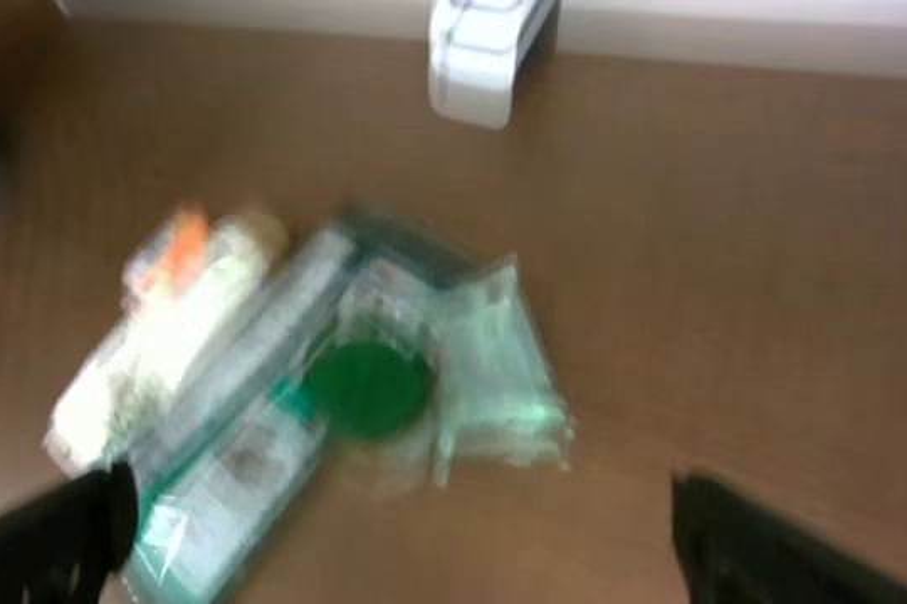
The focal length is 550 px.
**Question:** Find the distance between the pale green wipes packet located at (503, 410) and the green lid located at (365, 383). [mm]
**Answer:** 80 millimeters

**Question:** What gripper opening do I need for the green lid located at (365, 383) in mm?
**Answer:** 63 millimeters

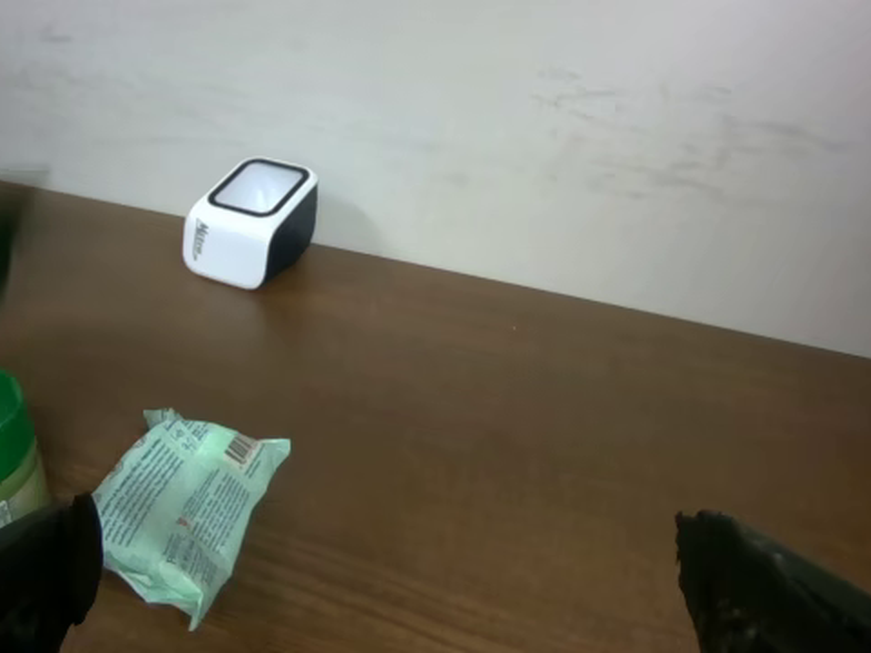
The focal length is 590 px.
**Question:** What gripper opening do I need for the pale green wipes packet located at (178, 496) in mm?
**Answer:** 65 millimeters

